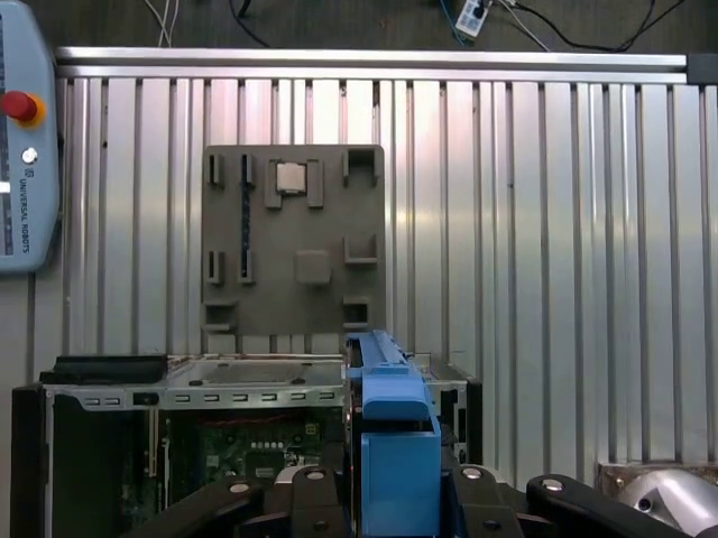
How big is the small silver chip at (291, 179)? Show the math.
Physical size ≈ 3.5 cm
Edge pixels: (291, 163), (291, 193)
Apparent size = 193 - 163 = 30 px
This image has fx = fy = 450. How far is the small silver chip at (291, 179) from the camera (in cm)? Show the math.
Depth = focal length · physical size / apparent size = 450 · 3.5 / 30 = 52.5 cm
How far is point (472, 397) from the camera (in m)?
0.347
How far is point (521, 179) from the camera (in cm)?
53.0
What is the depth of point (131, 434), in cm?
48.5
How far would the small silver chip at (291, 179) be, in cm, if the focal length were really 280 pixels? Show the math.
Depth = focal length · physical size / apparent size = 280 · 3.5 / 30 = 32.7 cm
